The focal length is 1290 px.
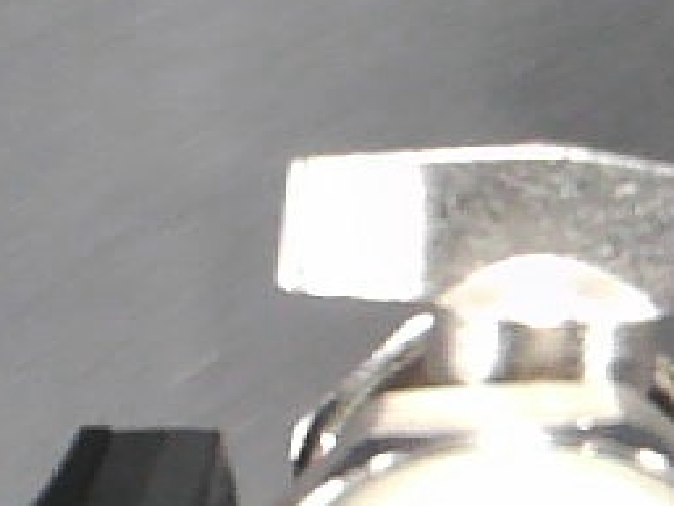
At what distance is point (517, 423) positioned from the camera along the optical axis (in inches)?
4.27

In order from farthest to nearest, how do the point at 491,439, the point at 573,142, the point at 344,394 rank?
the point at 573,142, the point at 344,394, the point at 491,439

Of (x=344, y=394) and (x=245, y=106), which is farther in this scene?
(x=245, y=106)

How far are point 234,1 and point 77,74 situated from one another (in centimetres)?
3.8

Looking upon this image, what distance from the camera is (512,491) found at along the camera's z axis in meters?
0.099

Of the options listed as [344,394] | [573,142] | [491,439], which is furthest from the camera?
[573,142]

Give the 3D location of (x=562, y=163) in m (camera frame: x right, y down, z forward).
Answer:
(0.022, -0.009, 0.125)

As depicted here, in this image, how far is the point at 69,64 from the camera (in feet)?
0.962

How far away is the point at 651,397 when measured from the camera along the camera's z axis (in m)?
0.117

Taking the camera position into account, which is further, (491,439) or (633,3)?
(633,3)

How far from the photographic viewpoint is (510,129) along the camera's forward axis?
0.280m

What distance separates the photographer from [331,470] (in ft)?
0.354

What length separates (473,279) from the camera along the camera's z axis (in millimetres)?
124

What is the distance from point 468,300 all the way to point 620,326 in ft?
0.048

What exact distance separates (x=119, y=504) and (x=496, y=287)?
3.9cm

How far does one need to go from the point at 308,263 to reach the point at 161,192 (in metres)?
0.155

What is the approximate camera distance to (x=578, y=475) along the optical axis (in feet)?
0.329

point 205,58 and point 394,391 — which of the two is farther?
point 205,58

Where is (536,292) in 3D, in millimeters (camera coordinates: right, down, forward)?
(19, 4, 121)

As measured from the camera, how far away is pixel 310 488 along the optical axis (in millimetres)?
106

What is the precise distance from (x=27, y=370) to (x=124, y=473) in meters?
0.183

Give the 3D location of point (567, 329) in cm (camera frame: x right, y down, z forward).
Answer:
(2.1, 0.7, 11.9)
